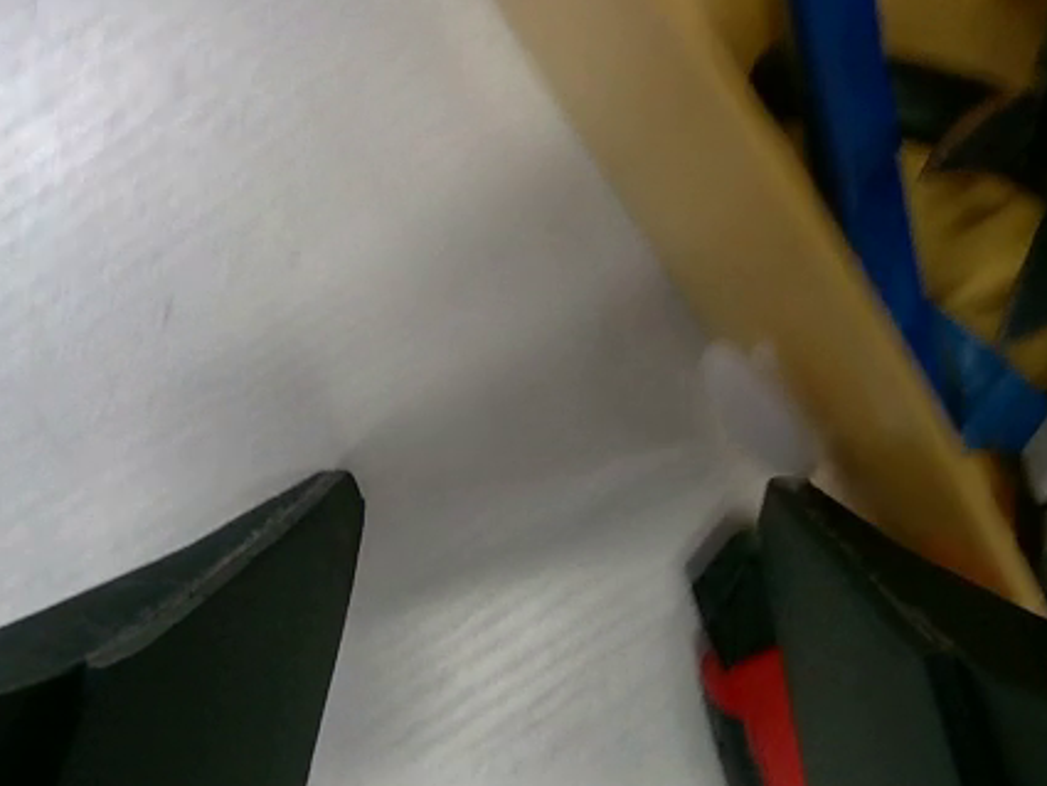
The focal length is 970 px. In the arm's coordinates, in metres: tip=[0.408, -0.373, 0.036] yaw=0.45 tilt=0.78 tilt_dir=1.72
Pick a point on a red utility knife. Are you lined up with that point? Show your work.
Red utility knife: pixel (769, 765)
Spot straight below the gripper: (551, 484)
Error right in the picture ≈ 0.034 m
Error up in the picture ≈ -0.047 m
Picture right, in the arm's axes = (cos(yaw), sin(yaw)) = (cos(0.45), sin(0.45)) = (0.900, 0.435)
Picture up, in the arm's axes = (-sin(yaw), cos(yaw)) = (-0.435, 0.900)
Move = error right * picture right + error up * picture up = 0.034 * (0.900, 0.435) + (-0.047) * (-0.435, 0.900) = (0.051, -0.028) m
New position = tip + move = (0.408, -0.373) + (0.051, -0.028) = (0.459, -0.401) m
Length of the move = sqrt(0.051^2 + (-0.028)^2) = 0.058 m
Lined up (within 0.02 m)? 0.058 >= 0.02, so no
